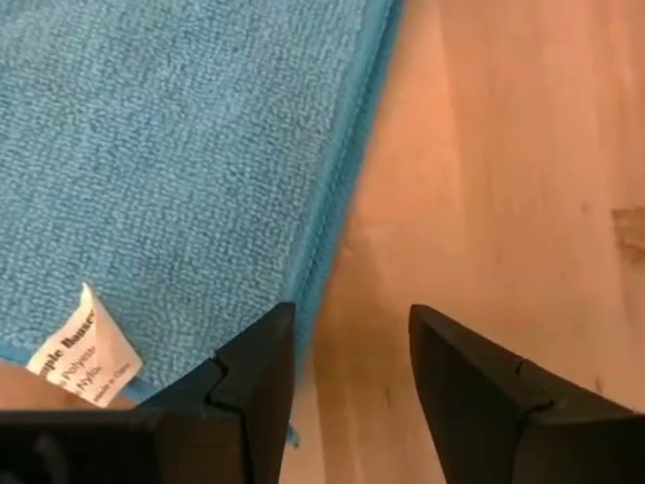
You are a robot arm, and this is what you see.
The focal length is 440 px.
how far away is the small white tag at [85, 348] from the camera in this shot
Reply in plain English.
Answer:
Looking through the camera, the small white tag at [85, 348] is about 10.2 cm away.
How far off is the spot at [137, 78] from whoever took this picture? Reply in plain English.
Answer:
The range from the camera to the spot at [137, 78] is 11.3 cm.
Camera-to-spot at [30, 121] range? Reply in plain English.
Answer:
The z-distance from the camera to the spot at [30, 121] is 11.0 cm.
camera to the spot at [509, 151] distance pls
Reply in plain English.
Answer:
From where the picture was taken, the spot at [509, 151] is about 12.5 cm away.
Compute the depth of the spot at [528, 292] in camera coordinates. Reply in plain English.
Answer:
From the lens, the spot at [528, 292] is about 12.3 cm away.
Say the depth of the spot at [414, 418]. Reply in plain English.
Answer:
The spot at [414, 418] lies at roughly 11.8 cm from the camera.
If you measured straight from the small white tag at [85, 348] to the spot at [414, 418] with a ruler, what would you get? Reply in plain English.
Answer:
The distance separating the small white tag at [85, 348] and the spot at [414, 418] is roughly 8.6 cm.
